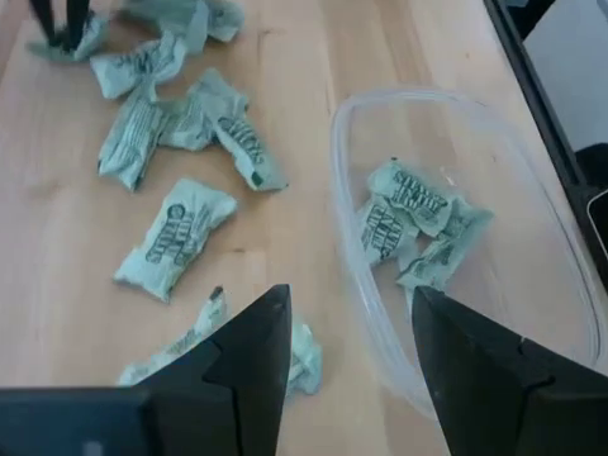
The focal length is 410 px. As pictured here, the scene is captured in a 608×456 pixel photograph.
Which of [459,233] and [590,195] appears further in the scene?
[590,195]

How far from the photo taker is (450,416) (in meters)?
0.082

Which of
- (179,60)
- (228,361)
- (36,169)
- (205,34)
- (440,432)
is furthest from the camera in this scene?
(205,34)

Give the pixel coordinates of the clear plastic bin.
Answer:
[541, 217]

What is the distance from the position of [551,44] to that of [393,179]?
208.9 cm

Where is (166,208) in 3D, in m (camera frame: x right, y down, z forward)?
(-0.063, -0.009, 0.190)

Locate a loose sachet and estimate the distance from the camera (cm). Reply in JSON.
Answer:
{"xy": [303, 357], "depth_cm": 16.7}

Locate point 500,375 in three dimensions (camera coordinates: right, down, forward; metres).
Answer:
(0.031, 0.023, 0.063)

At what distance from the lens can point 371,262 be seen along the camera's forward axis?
18.4cm

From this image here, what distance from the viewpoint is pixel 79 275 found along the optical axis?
0.174m

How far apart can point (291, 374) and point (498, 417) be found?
10.9cm

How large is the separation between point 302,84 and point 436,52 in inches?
4.29

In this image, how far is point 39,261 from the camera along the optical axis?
17.4cm

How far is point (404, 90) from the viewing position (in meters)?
0.264

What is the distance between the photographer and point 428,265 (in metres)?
0.193

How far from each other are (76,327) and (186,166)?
3.49 inches

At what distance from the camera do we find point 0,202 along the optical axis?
7.20 inches

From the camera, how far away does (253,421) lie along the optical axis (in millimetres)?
68
